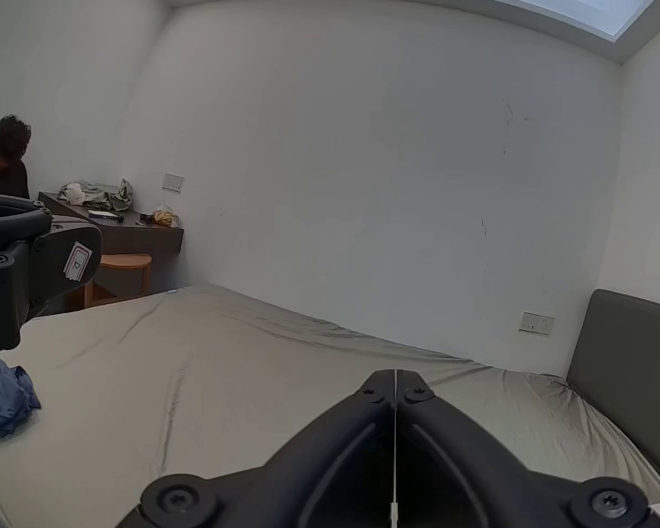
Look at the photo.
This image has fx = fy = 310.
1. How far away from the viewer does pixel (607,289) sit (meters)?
1.07 m
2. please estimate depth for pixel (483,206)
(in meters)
1.31 m
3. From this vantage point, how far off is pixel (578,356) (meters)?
1.14 m
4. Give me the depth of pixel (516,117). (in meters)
1.23 m
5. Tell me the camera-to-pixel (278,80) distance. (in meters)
1.57 m
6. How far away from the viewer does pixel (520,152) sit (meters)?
1.24 m
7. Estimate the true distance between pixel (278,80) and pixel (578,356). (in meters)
2.16 m
